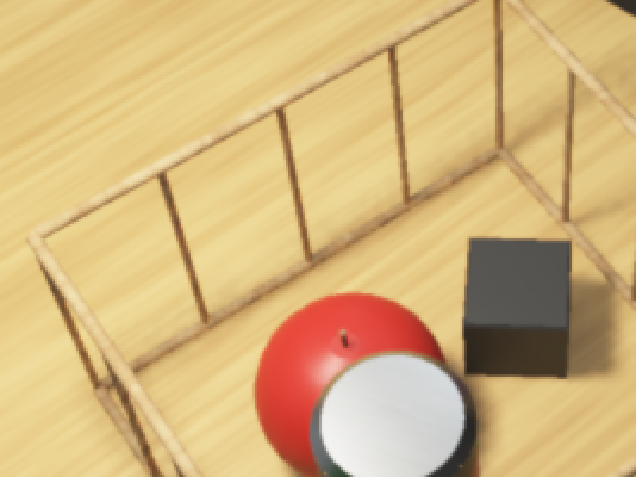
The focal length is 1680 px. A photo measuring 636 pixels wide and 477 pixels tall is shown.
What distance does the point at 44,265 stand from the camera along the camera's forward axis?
1.983 ft

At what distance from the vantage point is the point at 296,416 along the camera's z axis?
63.0 centimetres

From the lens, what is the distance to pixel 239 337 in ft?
2.351

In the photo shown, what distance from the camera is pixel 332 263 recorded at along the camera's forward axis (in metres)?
0.731

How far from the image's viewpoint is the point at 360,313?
2.097 ft
